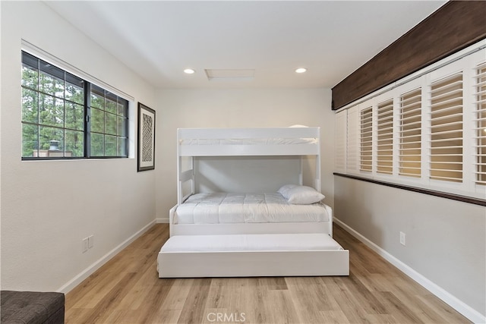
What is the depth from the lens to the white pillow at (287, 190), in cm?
322.4
